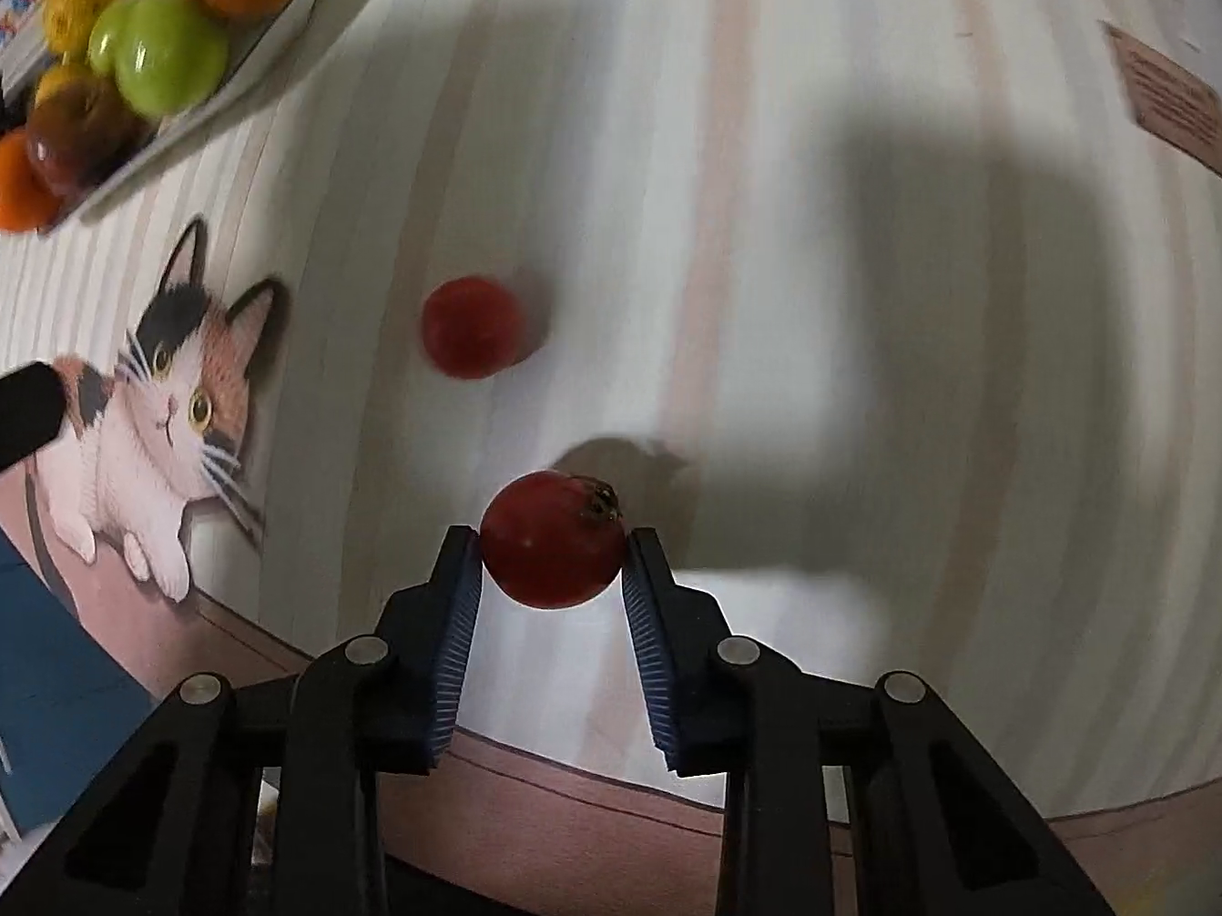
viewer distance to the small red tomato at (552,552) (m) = 0.107
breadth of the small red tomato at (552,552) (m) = 0.031
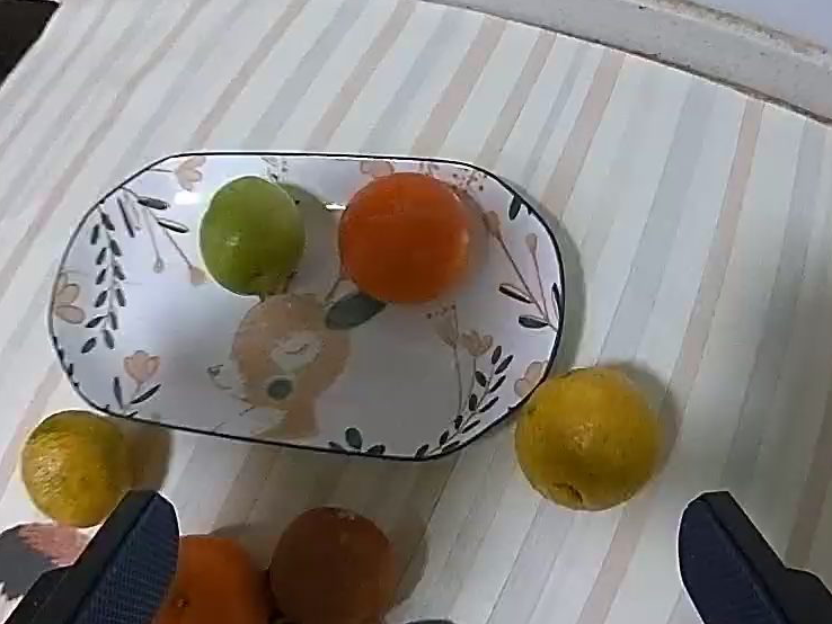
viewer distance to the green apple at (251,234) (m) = 0.329
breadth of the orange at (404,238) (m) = 0.062
